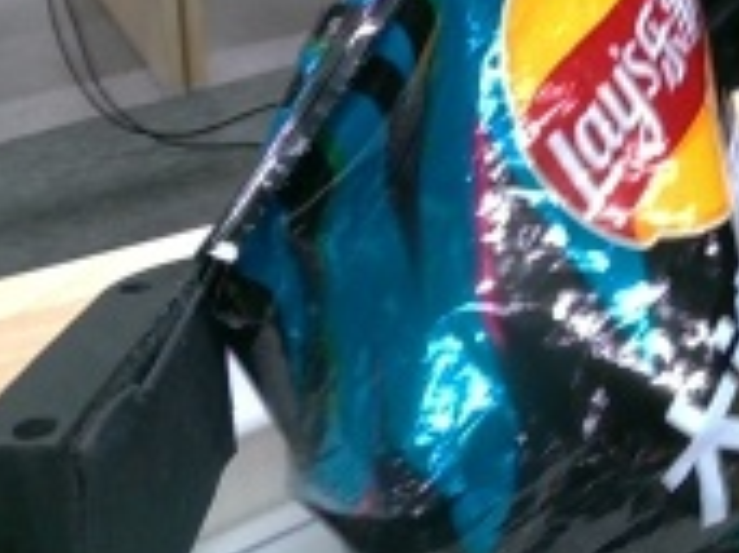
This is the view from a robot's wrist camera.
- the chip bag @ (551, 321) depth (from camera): 8.2 cm.
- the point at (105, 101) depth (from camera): 152.5 cm.
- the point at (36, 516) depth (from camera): 7.0 cm.
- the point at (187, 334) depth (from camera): 9.0 cm.
